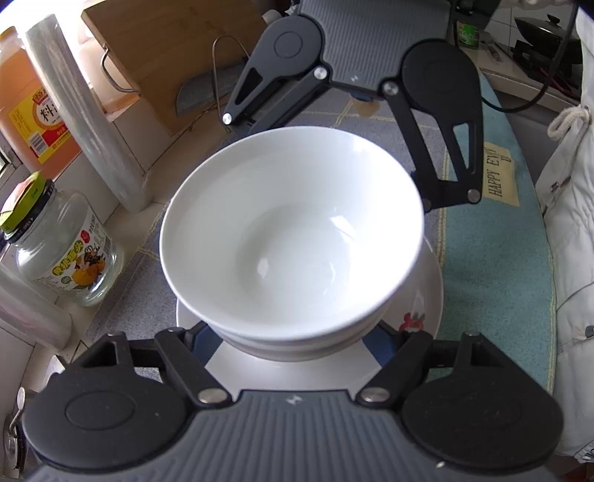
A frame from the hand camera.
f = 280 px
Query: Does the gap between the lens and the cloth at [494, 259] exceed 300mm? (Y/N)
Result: N
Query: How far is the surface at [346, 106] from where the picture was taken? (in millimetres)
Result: Depth: 393mm.
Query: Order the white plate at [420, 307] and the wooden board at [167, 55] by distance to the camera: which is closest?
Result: The white plate.
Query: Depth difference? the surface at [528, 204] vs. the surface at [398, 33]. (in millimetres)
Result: 128mm more distance.
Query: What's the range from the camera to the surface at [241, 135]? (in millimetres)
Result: 171mm.
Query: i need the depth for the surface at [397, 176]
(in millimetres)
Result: About 112mm.
